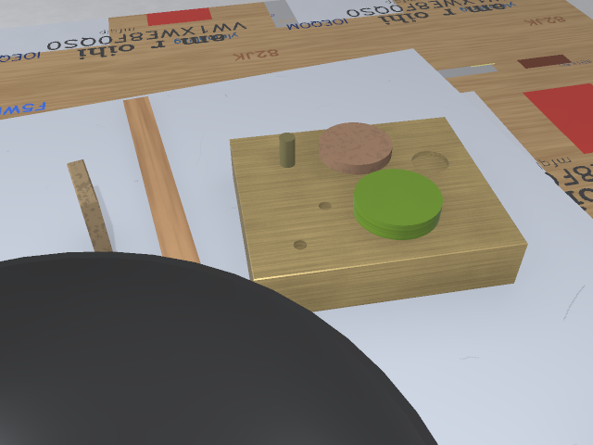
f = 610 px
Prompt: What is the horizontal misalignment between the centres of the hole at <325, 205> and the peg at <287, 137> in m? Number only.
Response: 0.04

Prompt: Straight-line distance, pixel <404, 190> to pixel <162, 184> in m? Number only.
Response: 0.15

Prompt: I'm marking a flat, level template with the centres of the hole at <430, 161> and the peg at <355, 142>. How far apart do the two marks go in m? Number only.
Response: 0.04

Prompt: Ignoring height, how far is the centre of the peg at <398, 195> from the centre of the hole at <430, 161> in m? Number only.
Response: 0.05

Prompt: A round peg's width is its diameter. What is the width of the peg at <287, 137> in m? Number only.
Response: 0.01

